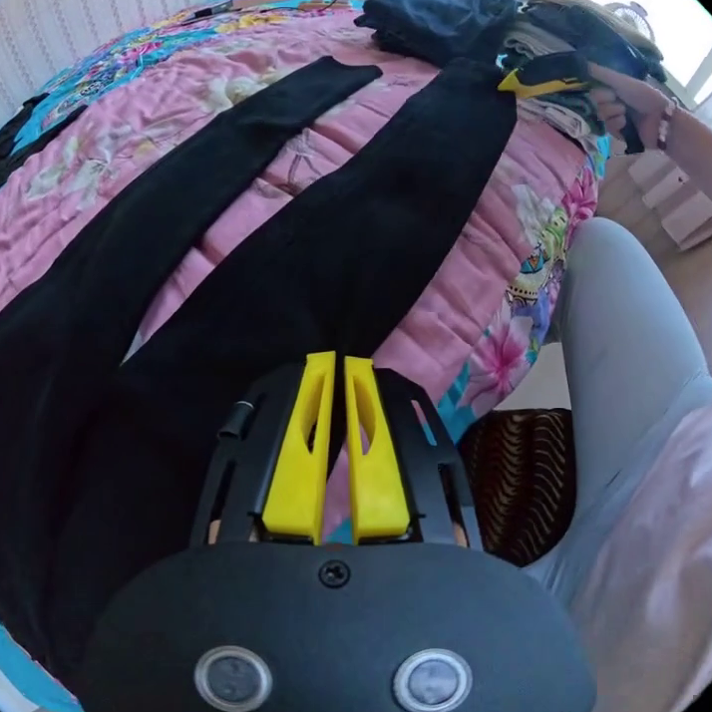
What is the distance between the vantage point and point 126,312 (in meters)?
0.241

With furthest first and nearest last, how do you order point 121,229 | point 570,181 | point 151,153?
1. point 570,181
2. point 151,153
3. point 121,229

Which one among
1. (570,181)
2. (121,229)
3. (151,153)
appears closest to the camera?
(121,229)

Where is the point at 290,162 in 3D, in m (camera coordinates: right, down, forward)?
(-0.087, -0.266, 0.325)

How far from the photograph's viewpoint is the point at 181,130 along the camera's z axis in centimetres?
33.9

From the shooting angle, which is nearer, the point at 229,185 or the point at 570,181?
the point at 229,185

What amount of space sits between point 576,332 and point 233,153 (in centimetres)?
61.4

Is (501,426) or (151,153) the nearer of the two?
(151,153)

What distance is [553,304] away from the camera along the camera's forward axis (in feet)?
1.387

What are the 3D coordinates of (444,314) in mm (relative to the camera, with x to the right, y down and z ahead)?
(98, -46, 302)

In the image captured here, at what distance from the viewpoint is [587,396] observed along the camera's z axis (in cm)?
35.1

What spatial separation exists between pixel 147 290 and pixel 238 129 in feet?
0.957

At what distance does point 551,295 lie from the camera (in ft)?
1.364

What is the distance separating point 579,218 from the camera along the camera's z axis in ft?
1.540

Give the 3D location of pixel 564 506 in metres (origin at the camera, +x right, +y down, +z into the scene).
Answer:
(0.321, 0.228, 0.324)

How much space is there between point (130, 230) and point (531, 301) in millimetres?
551

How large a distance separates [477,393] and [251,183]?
0.407 m

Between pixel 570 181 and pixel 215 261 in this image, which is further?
pixel 570 181

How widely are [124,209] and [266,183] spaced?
0.195 m

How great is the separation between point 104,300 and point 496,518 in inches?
26.47

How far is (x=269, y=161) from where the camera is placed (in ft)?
1.048

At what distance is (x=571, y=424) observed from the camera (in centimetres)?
37.9

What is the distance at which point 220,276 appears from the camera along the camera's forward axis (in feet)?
0.850
